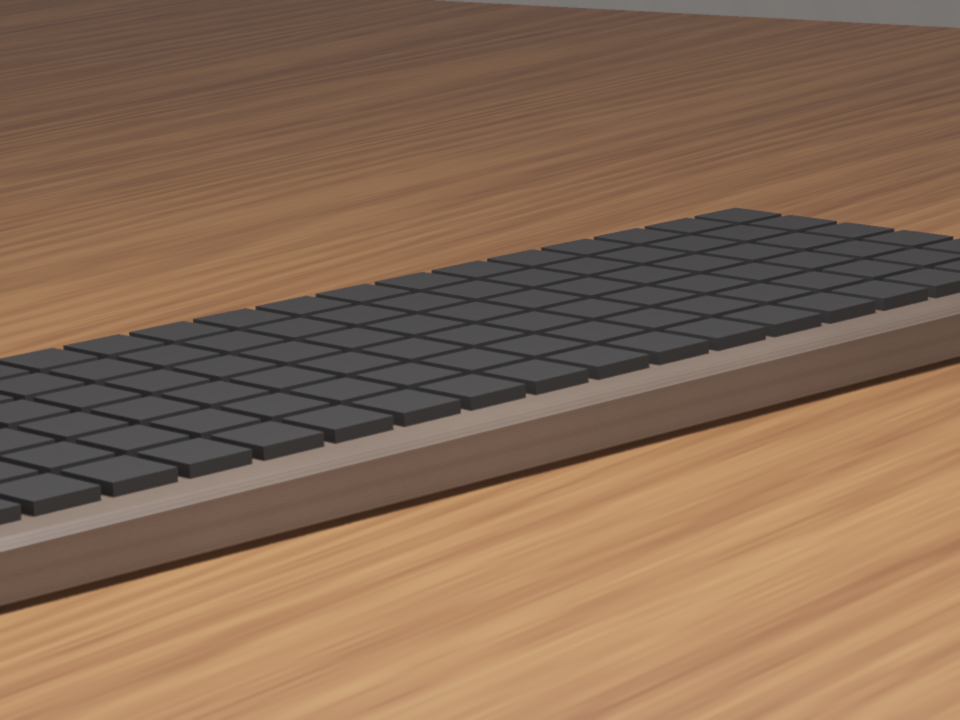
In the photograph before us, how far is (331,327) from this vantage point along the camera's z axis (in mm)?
869

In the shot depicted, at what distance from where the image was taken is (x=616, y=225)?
1088mm

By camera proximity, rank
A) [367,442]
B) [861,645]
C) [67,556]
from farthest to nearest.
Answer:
[367,442] > [67,556] > [861,645]

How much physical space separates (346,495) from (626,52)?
0.725 m

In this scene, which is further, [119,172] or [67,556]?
[119,172]

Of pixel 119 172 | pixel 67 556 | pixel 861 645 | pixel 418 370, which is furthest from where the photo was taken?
pixel 119 172

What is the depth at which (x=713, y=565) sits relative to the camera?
28.39 inches

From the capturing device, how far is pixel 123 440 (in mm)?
762

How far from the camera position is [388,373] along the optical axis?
818mm

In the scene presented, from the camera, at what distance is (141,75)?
1439 mm

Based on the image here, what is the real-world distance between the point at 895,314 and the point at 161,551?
22.4cm

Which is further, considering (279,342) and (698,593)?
(279,342)

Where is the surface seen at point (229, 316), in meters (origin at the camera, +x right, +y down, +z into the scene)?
(-0.058, -0.010, 0.885)

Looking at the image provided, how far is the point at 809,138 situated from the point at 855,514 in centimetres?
49.3

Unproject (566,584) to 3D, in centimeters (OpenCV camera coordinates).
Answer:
(1.6, 4.2, 71.1)

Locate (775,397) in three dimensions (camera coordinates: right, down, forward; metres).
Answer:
(0.065, 0.008, 0.846)

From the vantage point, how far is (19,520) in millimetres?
713

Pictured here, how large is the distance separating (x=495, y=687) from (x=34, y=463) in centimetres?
13.7

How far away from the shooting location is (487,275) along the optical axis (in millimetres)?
926

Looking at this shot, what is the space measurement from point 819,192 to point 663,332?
28.3 cm

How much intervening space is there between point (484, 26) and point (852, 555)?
2.798 feet

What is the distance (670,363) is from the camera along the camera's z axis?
0.834 meters

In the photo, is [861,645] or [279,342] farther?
[279,342]
